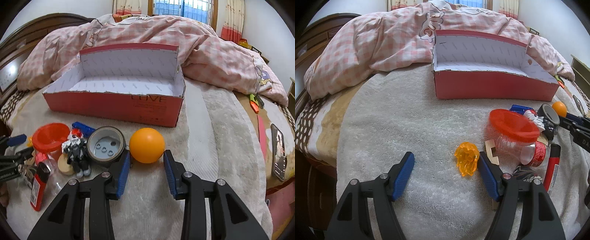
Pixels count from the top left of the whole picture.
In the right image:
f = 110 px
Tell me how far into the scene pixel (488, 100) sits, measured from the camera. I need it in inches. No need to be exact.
7 inches

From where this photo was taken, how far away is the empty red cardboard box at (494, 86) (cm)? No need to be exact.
16 centimetres

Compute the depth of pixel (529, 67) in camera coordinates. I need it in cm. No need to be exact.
24 centimetres

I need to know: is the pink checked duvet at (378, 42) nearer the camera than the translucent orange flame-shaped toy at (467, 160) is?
nope

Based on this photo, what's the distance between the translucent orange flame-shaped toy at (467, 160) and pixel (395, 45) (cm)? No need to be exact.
31 centimetres

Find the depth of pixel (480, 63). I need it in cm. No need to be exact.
27 centimetres

